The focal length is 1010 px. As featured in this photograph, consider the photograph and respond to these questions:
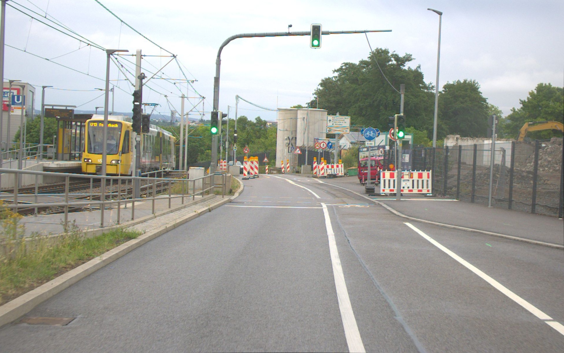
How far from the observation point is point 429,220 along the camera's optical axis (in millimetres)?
24287

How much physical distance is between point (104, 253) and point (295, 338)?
256 inches

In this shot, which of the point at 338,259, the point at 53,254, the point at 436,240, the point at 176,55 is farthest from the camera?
the point at 176,55

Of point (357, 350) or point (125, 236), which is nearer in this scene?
point (357, 350)

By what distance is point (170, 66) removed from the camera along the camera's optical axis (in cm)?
5620

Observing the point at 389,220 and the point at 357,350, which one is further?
the point at 389,220

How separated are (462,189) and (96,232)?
25.2m

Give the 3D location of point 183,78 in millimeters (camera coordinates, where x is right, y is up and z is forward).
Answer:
(-5391, 5250, 56208)

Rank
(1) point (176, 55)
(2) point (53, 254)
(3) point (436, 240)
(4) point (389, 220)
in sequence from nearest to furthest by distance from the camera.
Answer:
(2) point (53, 254), (3) point (436, 240), (4) point (389, 220), (1) point (176, 55)

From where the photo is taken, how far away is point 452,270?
13.6 metres

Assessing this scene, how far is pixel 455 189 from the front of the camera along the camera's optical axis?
40.4m

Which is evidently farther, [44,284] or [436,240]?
[436,240]

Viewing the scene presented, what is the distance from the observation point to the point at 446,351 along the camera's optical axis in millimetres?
7839

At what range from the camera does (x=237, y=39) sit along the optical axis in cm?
4126

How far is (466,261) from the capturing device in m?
15.0

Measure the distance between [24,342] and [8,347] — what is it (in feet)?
0.62

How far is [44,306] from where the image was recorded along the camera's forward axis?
10.1 m

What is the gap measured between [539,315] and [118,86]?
797 inches

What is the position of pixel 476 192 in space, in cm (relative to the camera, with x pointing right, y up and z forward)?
(720, -72, 3682)

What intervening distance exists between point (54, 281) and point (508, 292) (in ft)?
16.9

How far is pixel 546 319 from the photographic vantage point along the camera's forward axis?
964cm

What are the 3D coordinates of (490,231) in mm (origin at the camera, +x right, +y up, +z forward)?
(4313, -1184, 20613)

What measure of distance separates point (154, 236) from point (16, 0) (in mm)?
5317
